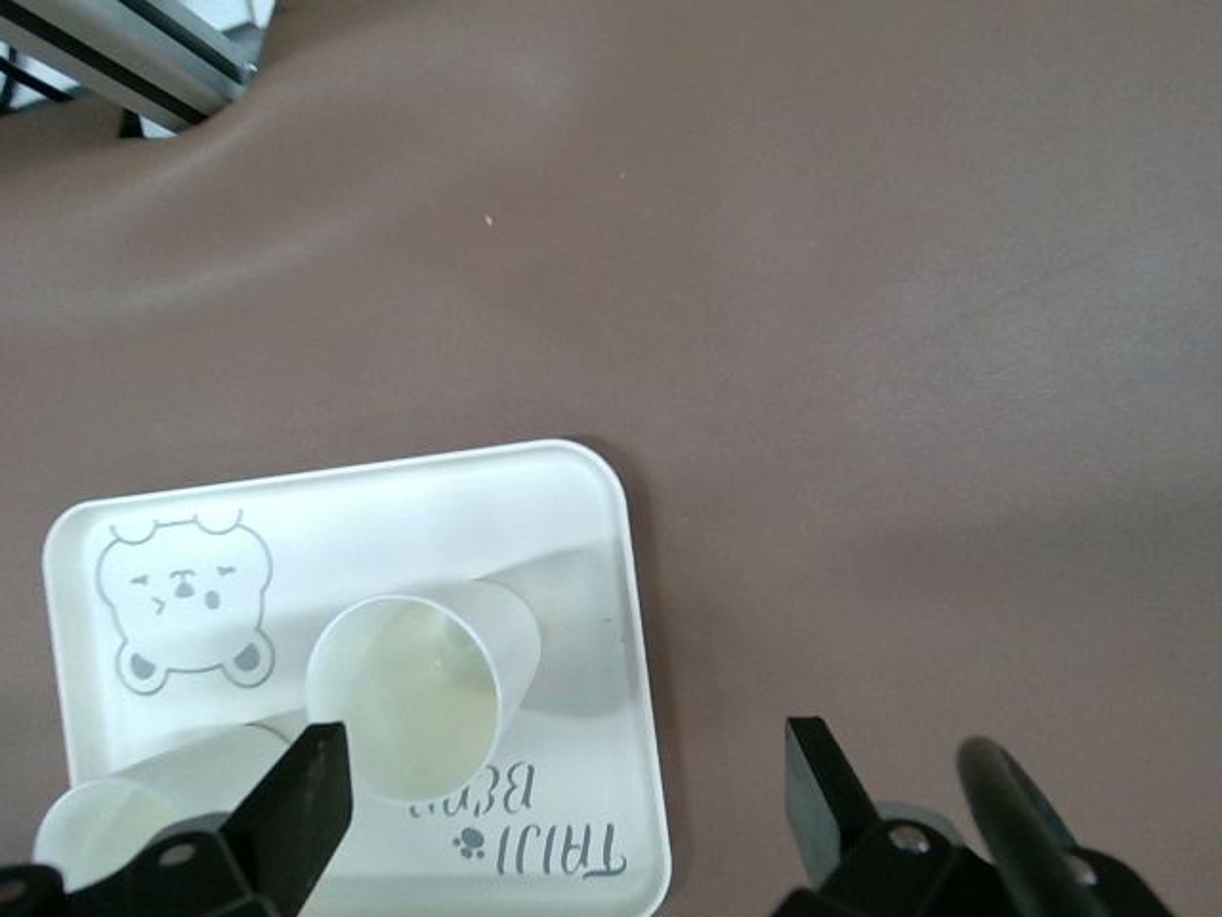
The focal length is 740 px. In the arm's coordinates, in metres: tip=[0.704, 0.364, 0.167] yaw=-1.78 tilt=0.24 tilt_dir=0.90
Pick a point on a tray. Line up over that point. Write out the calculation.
Tray: pixel (558, 831)
Where the gripper would land: (670, 591)
Offset right in the image: about -0.053 m
Offset up in the image: about -0.112 m
Image right, in the arm's axes = (cos(yaw), sin(yaw)) = (cos(-1.78), sin(-1.78)) = (-0.208, -0.978)
Image up, in the arm's axes = (-sin(yaw), cos(yaw)) = (0.978, -0.208)
Move = offset right * image right + offset up * image up = -0.053 * (-0.208, -0.978) + (-0.112) * (0.978, -0.208) = (-0.099, 0.075) m
Goal = tip + move = (0.704, 0.364) + (-0.099, 0.075) = (0.605, 0.439) m
Length of the move = sqrt((-0.099)^2 + 0.075^2) = 0.124 m
Lined up to begin with (within 0.02 m)? 0.124 >= 0.02, so no
